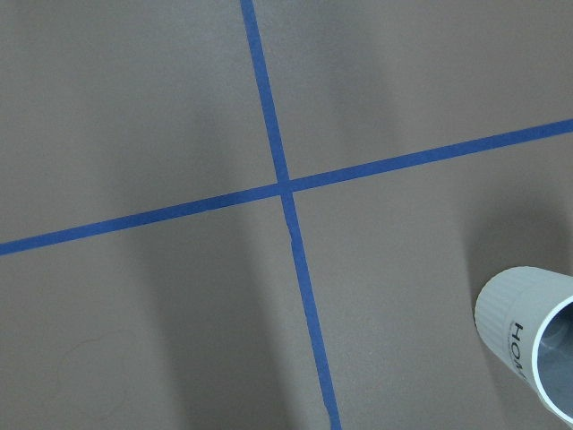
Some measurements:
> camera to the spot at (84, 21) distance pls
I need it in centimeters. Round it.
35
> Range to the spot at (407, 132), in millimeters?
333
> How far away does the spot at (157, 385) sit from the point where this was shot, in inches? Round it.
14
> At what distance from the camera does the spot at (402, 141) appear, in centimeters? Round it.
33
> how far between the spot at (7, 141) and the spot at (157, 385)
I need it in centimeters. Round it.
25
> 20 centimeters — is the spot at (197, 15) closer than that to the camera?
No.
